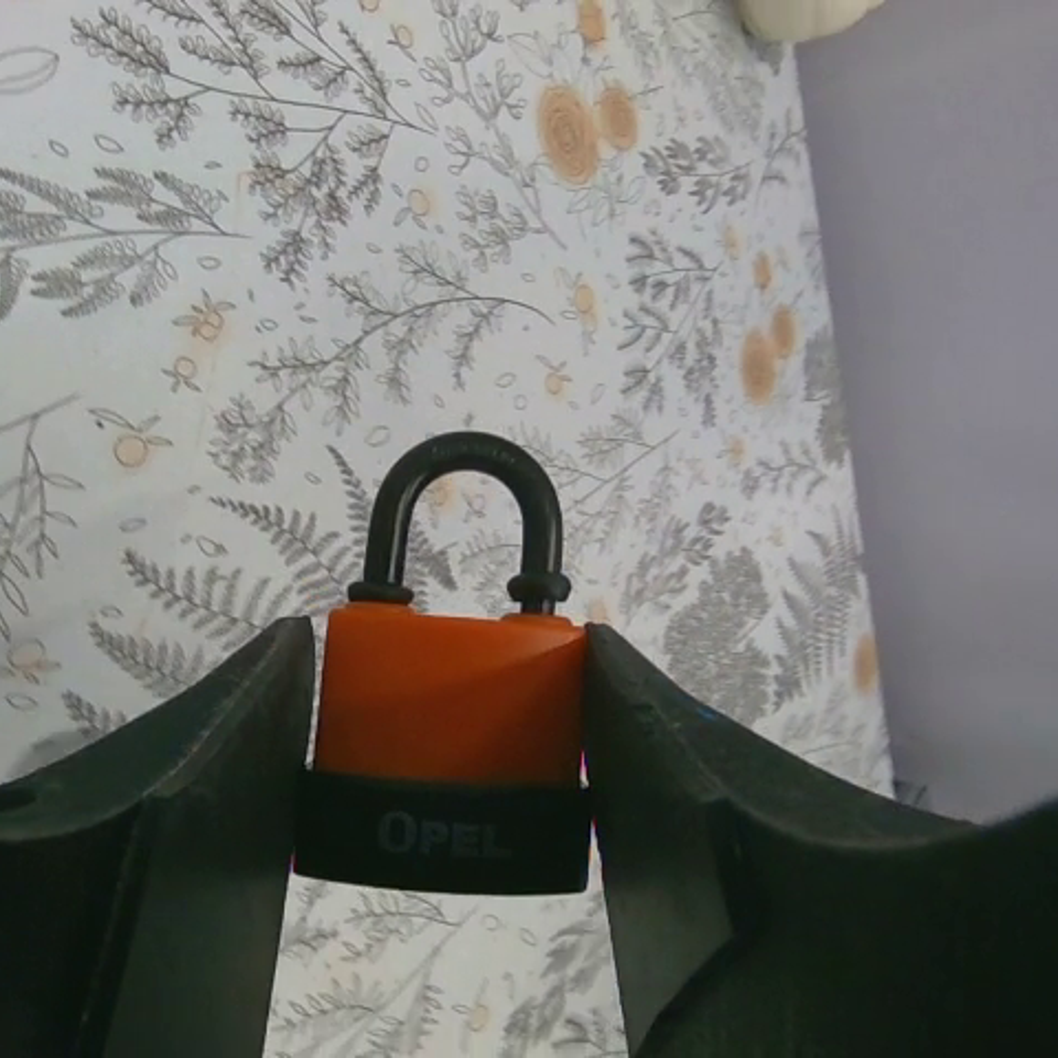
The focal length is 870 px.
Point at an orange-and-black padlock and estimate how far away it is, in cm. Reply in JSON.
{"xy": [441, 787], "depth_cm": 12.6}
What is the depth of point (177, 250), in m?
0.229
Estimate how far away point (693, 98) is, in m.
0.418
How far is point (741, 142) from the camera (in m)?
0.454
